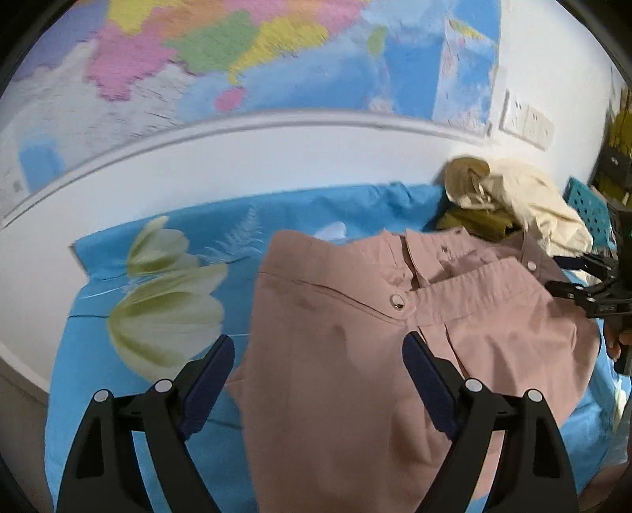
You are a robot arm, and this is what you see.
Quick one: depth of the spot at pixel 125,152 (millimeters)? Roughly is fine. 188
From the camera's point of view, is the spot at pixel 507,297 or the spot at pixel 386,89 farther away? spot at pixel 386,89
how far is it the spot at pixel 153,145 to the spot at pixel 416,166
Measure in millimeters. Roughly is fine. 343
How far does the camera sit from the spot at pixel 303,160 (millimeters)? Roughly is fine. 267
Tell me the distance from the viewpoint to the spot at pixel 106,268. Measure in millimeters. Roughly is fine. 254
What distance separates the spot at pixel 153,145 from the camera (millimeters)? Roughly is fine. 198
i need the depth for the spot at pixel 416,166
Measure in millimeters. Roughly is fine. 309
